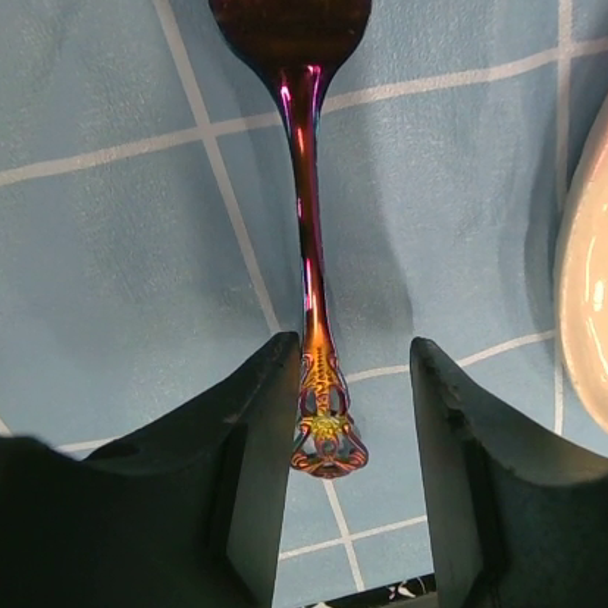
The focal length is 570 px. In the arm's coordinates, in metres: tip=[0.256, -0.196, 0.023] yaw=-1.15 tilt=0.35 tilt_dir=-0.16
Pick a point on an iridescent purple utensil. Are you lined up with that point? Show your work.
Iridescent purple utensil: at (290, 9)
Going straight down, the gripper lands at: (347, 324)
Offset right in the picture: about -0.014 m
Offset up in the picture: about 0.084 m
Picture right, in the arm's axes = (cos(yaw), sin(yaw)) = (cos(-1.15), sin(-1.15)) = (0.408, -0.913)
Picture up, in the arm's axes = (-sin(yaw), cos(yaw)) = (0.913, 0.408)
Move = offset right * picture right + offset up * picture up = -0.014 * (0.408, -0.913) + 0.084 * (0.913, 0.408) = (0.071, 0.047) m
New position = tip + move = (0.256, -0.196) + (0.071, 0.047) = (0.327, -0.149) m
Length of the move = sqrt(0.071^2 + 0.047^2) = 0.085 m
Lined up (within 0.02 m)? 0.085 >= 0.02, so no
